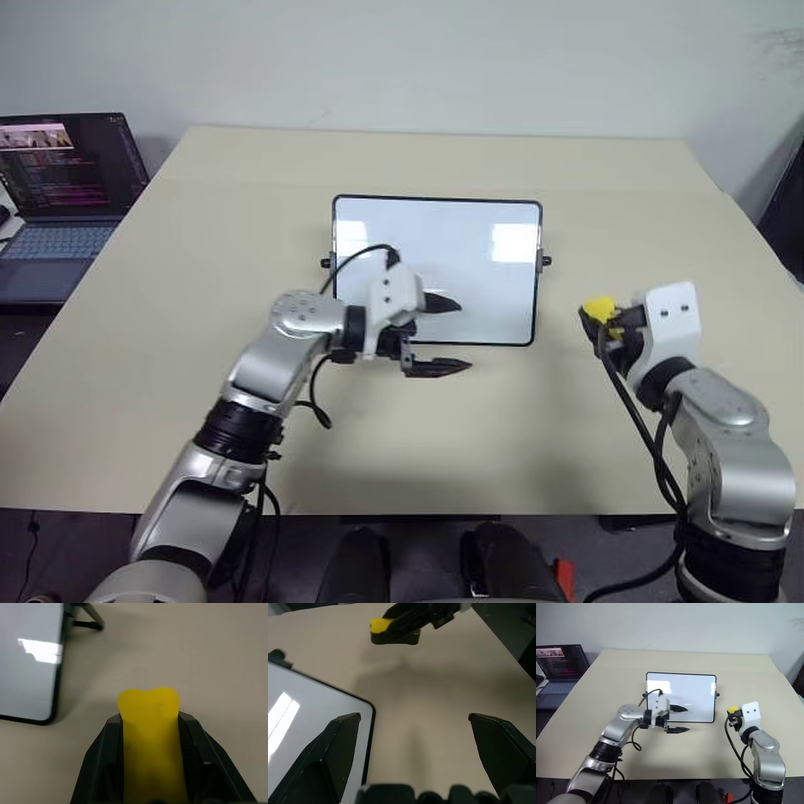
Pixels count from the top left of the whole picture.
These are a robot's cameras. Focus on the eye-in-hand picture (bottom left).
further back: the yellow eraser at column 149, row 707 or the surface at column 93, row 764 = yellow eraser at column 149, row 707
the surface at column 137, row 728 depth (cm) = 8.5
farther from lens, the surface at column 146, row 732 or the surface at column 82, row 766 = surface at column 146, row 732
the surface at column 89, row 752 vs the surface at column 141, row 695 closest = surface at column 89, row 752
d(the yellow eraser at column 149, row 707, the surface at column 93, row 764) (cm) = 4.2
range the surface at column 82, row 766 to the surface at column 111, row 735 (cm) = 1.8
the surface at column 137, row 728 distance from the surface at column 141, row 695 (cm) = 2.0
distance between the surface at column 146, row 732 and the surface at column 89, row 752 (cm) = 3.1
